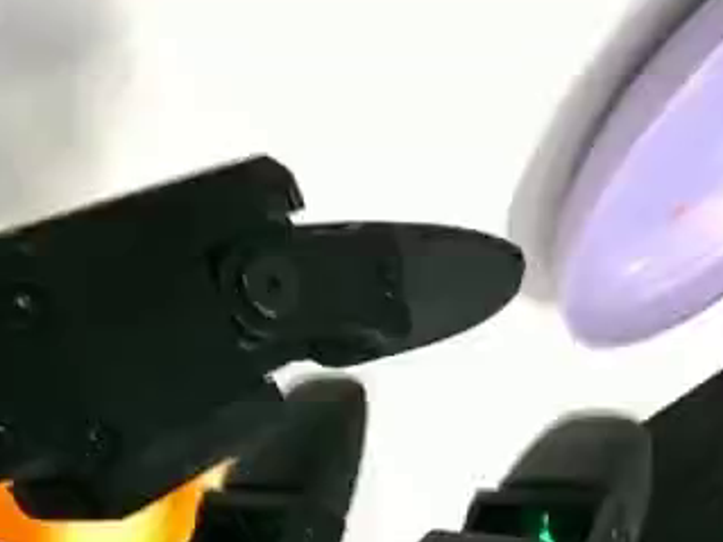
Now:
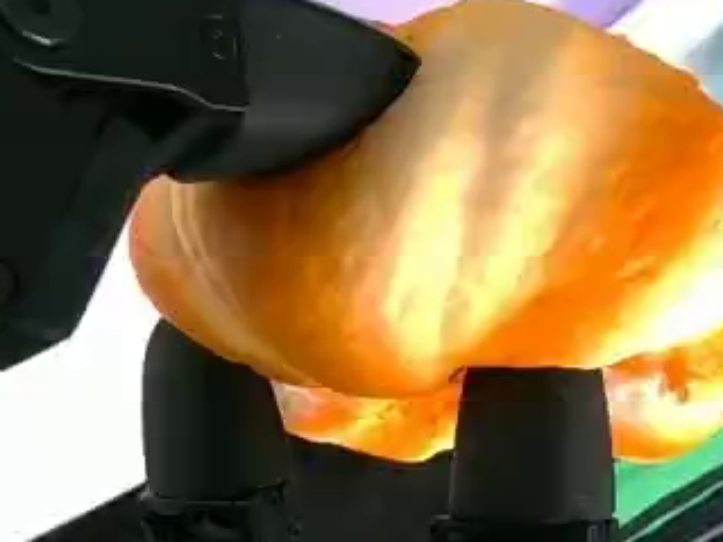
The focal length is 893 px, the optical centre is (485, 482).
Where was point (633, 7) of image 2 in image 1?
out of view
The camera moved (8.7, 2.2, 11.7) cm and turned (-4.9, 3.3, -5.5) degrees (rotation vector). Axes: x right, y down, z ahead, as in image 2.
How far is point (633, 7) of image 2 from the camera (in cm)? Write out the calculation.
Same point in image 1: out of view, so can't triangulate
Estimated depth ≈ 29.9 cm
